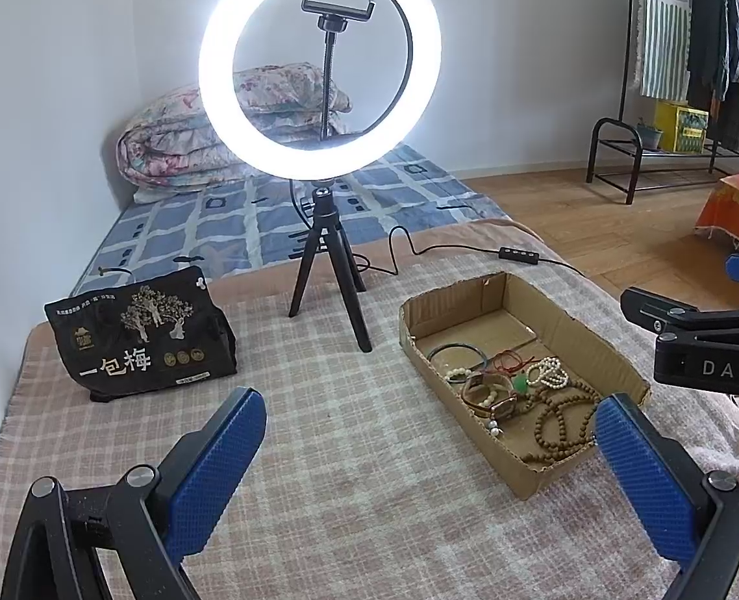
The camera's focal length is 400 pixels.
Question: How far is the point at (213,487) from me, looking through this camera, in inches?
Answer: Around 3.4 inches

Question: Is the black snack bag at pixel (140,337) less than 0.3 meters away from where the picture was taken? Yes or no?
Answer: No

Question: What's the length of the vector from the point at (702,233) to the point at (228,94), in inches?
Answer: Around 73.5 inches

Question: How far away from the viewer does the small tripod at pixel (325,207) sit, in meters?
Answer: Around 0.458 meters

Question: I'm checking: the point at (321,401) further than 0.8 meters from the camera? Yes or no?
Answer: No

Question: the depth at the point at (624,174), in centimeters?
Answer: Around 189.9 centimeters

